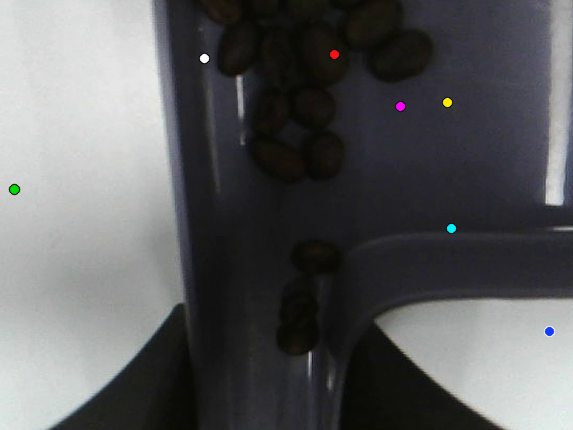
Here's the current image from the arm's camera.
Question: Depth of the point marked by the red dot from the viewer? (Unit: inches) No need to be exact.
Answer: 4 in

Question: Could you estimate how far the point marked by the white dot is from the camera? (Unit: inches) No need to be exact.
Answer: 4 in

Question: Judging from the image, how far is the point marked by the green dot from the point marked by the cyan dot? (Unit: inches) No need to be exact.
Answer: 4 in

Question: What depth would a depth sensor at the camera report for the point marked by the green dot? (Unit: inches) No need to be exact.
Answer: 4 in

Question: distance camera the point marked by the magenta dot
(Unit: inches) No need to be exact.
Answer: 5 in

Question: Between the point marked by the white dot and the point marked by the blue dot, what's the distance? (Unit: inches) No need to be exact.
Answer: 4 in

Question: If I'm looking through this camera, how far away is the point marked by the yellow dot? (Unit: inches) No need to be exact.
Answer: 5 in

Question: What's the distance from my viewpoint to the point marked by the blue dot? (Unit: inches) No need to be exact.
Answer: 5 in

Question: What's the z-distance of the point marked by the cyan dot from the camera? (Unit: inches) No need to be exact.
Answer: 5 in

